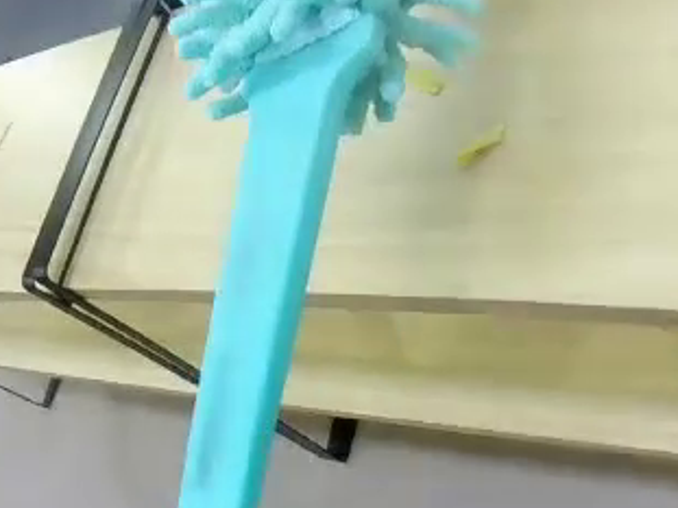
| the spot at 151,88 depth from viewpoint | 449 millimetres |
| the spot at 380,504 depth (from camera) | 631 millimetres |
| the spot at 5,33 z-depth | 3203 millimetres |
